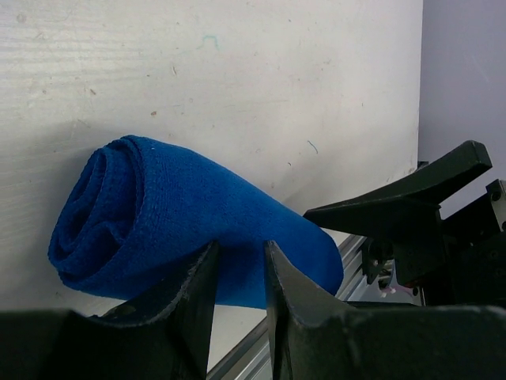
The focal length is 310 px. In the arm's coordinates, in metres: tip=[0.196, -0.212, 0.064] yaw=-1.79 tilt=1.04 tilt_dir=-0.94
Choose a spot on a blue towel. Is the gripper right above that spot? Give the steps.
Blue towel: at (150, 201)
Going straight down, the gripper lands at: (241, 243)
Error right in the image: about -0.048 m
Error up in the image: about 0.026 m
Image right, in the arm's axes = (cos(yaw), sin(yaw)) = (cos(-1.79), sin(-1.79)) = (-0.217, -0.976)
Image up, in the arm's axes = (-sin(yaw), cos(yaw)) = (0.976, -0.217)
Move = error right * image right + error up * image up = -0.048 * (-0.217, -0.976) + 0.026 * (0.976, -0.217) = (0.036, 0.041) m
Target = tip + move = (0.196, -0.212) + (0.036, 0.041) = (0.232, -0.171) m
Length of the move = sqrt(0.036^2 + 0.041^2) = 0.055 m
Lined up (within 0.02 m)? 0.055 >= 0.02, so no
